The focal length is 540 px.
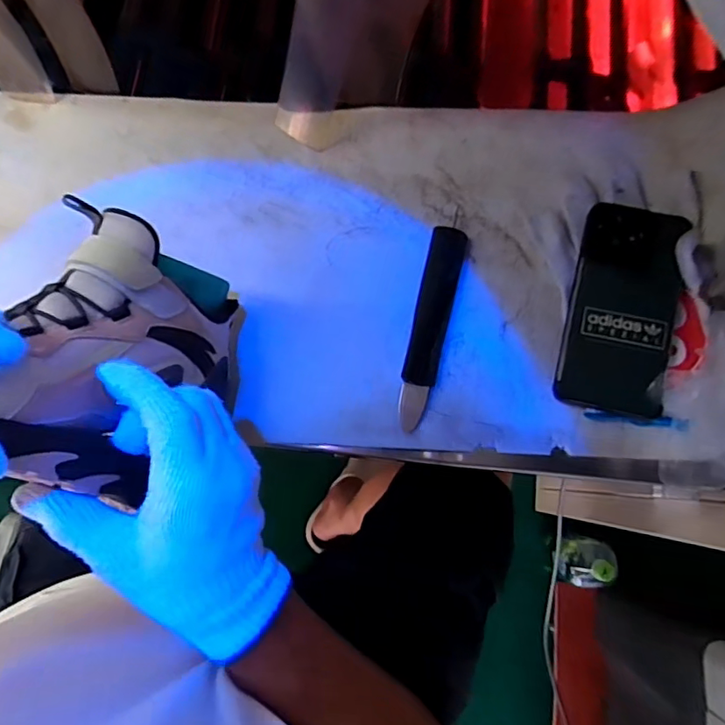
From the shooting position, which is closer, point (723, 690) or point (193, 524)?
point (193, 524)

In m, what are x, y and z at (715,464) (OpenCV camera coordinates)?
(0.230, 0.066, 0.353)

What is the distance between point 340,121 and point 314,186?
0.065 m

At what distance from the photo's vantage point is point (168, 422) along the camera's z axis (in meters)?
0.278

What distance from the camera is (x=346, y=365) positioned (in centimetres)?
44.0

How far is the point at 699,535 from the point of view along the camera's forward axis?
50.4 centimetres

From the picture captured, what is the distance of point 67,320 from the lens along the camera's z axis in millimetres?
309

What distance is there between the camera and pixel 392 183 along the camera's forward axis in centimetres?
46.6

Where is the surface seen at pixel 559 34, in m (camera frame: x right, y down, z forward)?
(0.194, -0.322, 0.533)

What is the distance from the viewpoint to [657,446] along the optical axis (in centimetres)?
39.7

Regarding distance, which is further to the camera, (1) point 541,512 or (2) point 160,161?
(1) point 541,512

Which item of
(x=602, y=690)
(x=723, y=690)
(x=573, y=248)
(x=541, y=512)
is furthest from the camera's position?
(x=541, y=512)

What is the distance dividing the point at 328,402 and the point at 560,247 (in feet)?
0.742

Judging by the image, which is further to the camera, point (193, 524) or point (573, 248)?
point (573, 248)

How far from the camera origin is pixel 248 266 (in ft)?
1.506

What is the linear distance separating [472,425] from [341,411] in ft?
0.338

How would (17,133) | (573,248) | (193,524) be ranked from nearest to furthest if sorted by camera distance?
(193,524), (573,248), (17,133)

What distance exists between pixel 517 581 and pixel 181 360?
2.964 ft

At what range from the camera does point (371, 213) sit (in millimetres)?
462

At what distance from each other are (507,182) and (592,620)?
0.779 m

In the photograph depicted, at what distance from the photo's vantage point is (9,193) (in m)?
0.480

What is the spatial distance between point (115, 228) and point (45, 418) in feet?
0.440

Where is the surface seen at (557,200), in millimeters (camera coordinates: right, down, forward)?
(161, -134, 449)
